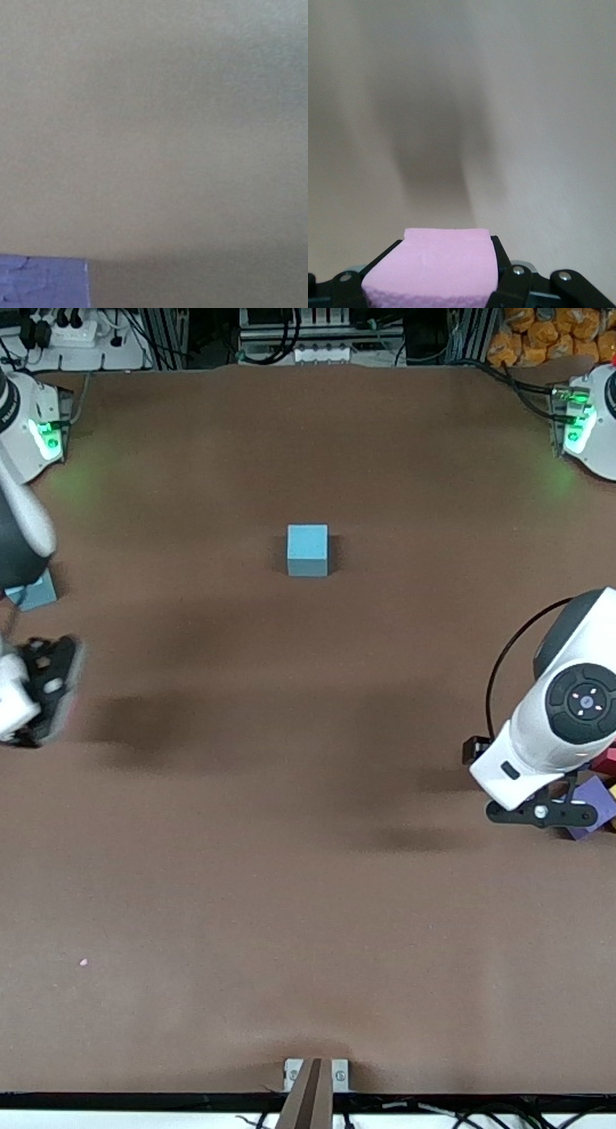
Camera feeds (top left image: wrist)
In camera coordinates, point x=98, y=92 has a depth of 225 millimeters.
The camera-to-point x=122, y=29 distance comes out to 223 millimeters.
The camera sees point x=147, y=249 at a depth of 238 millimeters.
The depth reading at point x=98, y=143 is 228 millimeters.
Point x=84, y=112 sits 226 millimeters from the camera.
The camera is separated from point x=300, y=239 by 245 millimeters.
